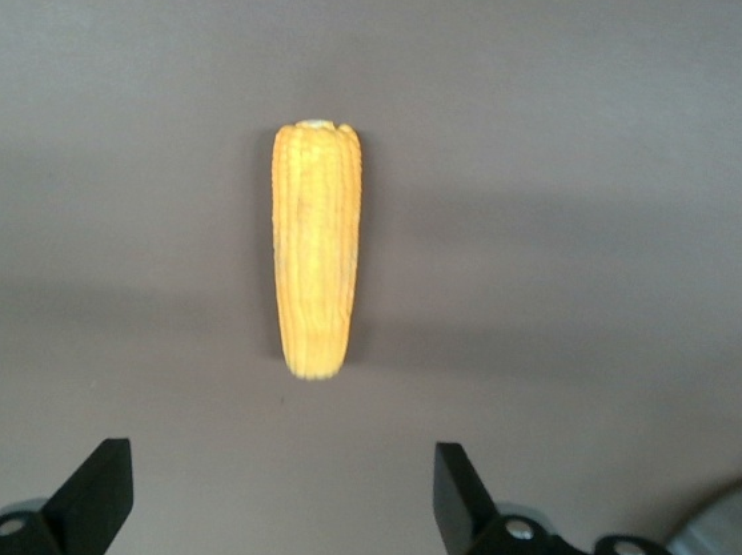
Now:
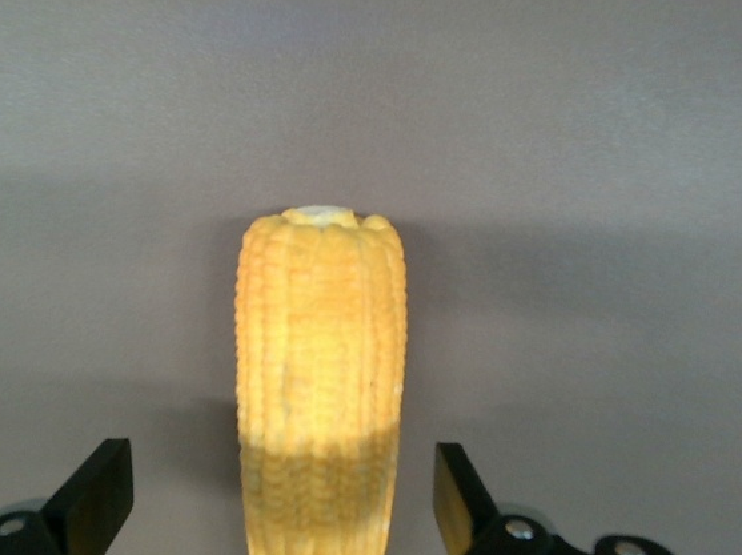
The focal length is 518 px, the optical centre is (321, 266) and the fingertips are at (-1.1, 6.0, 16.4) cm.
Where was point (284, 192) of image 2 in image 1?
[295, 113]
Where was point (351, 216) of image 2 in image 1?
[332, 124]
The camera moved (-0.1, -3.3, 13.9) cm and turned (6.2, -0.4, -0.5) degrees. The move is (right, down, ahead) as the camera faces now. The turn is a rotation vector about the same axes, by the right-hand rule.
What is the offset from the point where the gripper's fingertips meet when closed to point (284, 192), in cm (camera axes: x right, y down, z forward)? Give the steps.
In image 1: (295, 113)
Lens distortion: small, but the point shifts too little to triangulate reliably
Depth ≈ 17.5 cm
Right of the camera = (x - centre x) × depth / focal length = (284 - 321) × 17.5 / 518 = -1.2 cm
Down from the camera = (y - centre y) × depth / focal length = (192 - 266) × 17.5 / 518 = -2.5 cm
Offset = (right, down, depth) - fingertips = (-1.2, -2.5, 17.5) - (-1.1, 6.0, 16.4) = (-0.1, -8.5, 1.1) cm
Between the fingers? no
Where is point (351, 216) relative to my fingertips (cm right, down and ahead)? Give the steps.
In image 1: (332, 124)
Lens distortion: small, but the point shifts too little to triangulate reliably
Depth ≈ 14.9 cm
Right of the camera = (x - centre x) × depth / focal length = (351 - 321) × 14.9 / 518 = 0.9 cm
Down from the camera = (y - centre y) × depth / focal length = (216 - 266) × 14.9 / 518 = -1.4 cm
Offset = (right, down, depth) - fingertips = (0.9, -1.4, 14.9) - (-1.1, 6.0, 16.4) = (2.0, -7.4, -1.5) cm
Between the fingers? no
